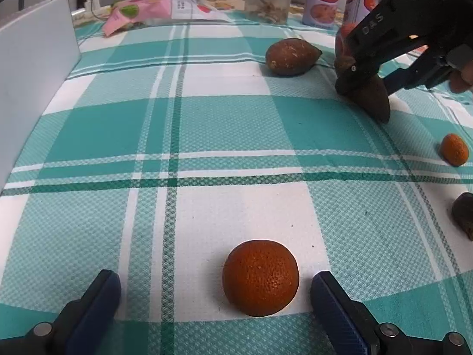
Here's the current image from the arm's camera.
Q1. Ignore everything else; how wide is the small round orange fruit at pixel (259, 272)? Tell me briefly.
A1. Around 3 centimeters, I'd say.

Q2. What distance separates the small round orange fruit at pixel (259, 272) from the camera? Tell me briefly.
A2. About 10 centimeters.

